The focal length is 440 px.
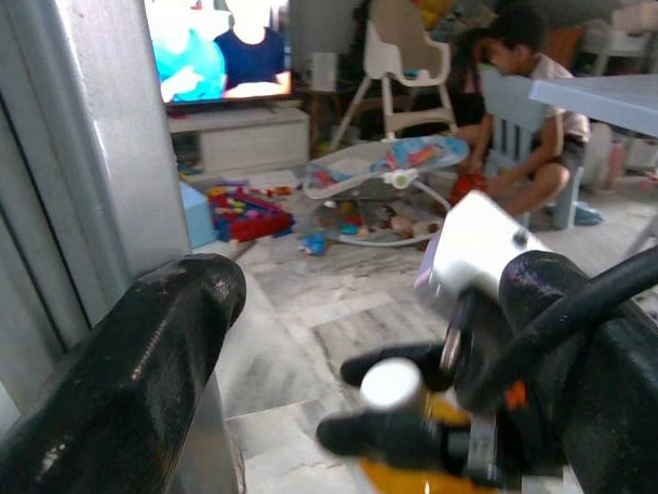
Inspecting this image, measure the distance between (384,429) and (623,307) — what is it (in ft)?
0.436

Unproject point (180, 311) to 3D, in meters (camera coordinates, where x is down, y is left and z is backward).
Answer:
(0.011, 0.024, -0.072)

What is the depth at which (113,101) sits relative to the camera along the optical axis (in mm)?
86

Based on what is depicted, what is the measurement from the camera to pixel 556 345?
73mm

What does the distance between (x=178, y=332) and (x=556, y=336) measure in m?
0.061

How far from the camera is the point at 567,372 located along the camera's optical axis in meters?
0.072

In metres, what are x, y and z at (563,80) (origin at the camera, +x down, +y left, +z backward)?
(-0.403, -0.568, -1.060)

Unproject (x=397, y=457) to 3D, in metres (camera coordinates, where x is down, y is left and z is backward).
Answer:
(0.084, -0.027, -0.174)

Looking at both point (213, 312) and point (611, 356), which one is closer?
point (611, 356)

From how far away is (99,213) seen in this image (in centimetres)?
9.1

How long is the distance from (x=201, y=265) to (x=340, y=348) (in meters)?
1.093

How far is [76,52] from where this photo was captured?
0.261ft

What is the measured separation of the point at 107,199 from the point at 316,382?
1059 mm

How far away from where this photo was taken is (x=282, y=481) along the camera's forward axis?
984mm

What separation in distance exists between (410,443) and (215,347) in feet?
0.379

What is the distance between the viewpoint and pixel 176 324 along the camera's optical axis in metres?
0.070

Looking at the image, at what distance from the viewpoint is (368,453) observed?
18.5 centimetres

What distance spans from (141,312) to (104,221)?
0.111 feet

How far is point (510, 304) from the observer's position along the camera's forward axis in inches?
3.51
